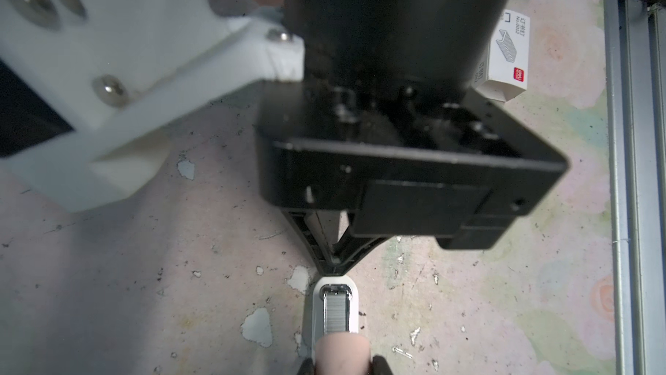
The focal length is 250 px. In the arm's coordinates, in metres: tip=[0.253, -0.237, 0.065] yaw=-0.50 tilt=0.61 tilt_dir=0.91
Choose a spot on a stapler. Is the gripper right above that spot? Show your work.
Stapler: at (356, 305)
Spot straight below the gripper: (339, 368)
Gap right in the picture: about 0.014 m
Gap up in the picture: about 0.014 m
Picture right, in the arm's axes = (cos(yaw), sin(yaw)) = (cos(-0.50), sin(-0.50)) = (0.878, -0.479)
Picture up, in the arm's axes = (-sin(yaw), cos(yaw)) = (0.479, 0.878)
Move = gap right * picture right + gap up * picture up = 0.014 * (0.878, -0.479) + 0.014 * (0.479, 0.878) = (0.019, 0.006) m
New position = tip + move = (0.253, -0.237) + (0.019, 0.006) = (0.272, -0.231) m
Distance to move = sqrt(0.019^2 + 0.006^2) = 0.01992 m
Lined up (within 0.02 m)? 0.01992 < 0.02, so yes
